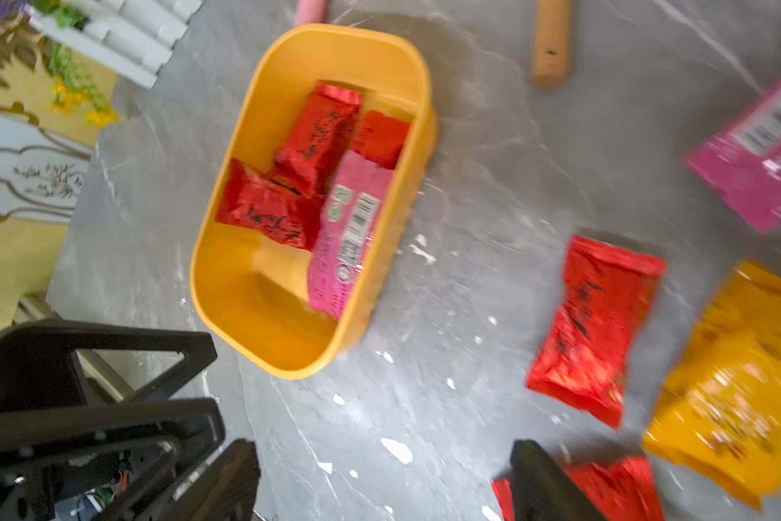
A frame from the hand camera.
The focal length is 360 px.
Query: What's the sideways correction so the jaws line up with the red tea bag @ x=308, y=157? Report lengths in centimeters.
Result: left 6 centimeters
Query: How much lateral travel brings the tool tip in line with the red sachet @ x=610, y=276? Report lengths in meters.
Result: right 0.14 meters
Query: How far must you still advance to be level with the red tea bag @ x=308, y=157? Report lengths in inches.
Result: about 10 inches
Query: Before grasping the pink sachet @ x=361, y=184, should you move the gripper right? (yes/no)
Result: no
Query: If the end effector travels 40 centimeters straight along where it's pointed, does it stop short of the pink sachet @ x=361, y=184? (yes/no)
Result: no
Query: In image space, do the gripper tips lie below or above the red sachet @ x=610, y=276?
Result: below
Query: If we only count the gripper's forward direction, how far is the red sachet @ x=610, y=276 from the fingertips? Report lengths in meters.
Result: about 0.13 meters
